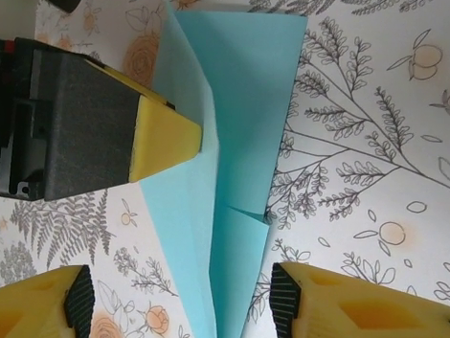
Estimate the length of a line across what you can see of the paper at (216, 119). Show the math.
Actual size ≈ 16.6 cm
Edges: (182, 304), (236, 13)
Size in the image = √((236 - 182)² + (304 - 13)²) = 296 px
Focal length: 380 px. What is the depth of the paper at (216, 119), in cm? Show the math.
Distance from the camera = focal length × actual size / size in the image = 380 × 16.6 / 296 = 21.3 cm
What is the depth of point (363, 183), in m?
0.154
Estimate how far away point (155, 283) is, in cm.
23.0
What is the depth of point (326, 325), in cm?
6.3
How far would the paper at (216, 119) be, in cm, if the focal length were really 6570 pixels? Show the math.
Distance from the camera = focal length × actual size / size in the image = 6570 × 16.6 / 296 = 368.5 cm
